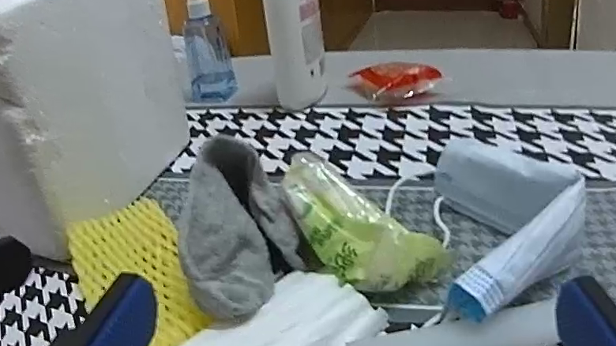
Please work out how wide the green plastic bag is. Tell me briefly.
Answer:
I'd put it at 3.8 cm.
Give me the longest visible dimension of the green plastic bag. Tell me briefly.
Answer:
That's around 8.3 cm.
